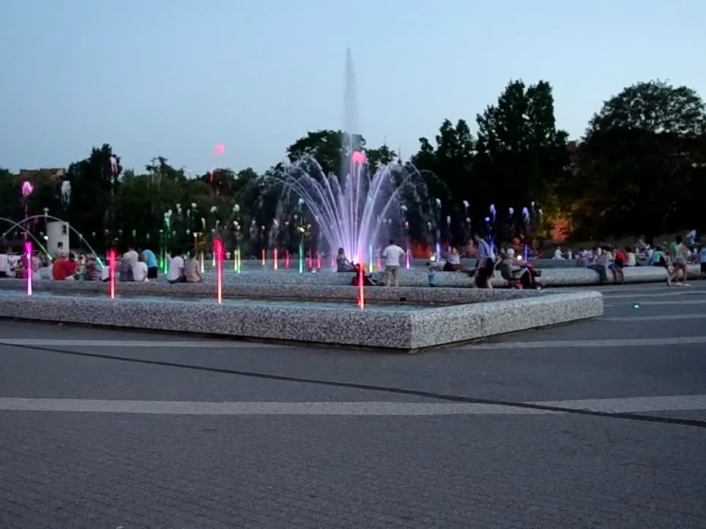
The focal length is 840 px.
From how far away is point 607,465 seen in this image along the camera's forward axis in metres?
5.87

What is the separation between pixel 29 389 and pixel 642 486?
662cm

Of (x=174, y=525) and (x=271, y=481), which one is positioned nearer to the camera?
(x=174, y=525)

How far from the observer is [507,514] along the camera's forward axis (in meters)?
4.82

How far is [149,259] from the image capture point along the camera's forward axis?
1076 inches

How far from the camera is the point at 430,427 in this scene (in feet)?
23.5

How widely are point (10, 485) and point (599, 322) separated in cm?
1231

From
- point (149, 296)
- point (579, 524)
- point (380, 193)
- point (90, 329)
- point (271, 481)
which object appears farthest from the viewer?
point (380, 193)

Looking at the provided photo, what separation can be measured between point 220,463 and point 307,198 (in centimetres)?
3539

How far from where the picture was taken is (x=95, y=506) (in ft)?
16.5

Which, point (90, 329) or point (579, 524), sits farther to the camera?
point (90, 329)

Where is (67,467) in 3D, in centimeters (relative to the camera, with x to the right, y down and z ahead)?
(-199, 142, 589)

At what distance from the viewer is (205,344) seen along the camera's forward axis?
43.0 feet

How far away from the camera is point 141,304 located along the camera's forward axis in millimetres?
14947

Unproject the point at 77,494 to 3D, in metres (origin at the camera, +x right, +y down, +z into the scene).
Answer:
(-1.71, 1.43, 5.25)

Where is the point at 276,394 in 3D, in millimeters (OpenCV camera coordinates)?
(-804, 1357, 8827)

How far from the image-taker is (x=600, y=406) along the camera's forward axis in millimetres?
7965

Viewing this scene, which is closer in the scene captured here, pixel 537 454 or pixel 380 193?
pixel 537 454

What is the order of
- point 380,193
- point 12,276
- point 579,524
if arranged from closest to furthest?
point 579,524, point 12,276, point 380,193

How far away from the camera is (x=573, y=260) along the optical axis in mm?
47459

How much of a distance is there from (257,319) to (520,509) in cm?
873

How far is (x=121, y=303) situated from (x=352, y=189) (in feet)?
83.7

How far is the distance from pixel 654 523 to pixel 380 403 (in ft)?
12.7
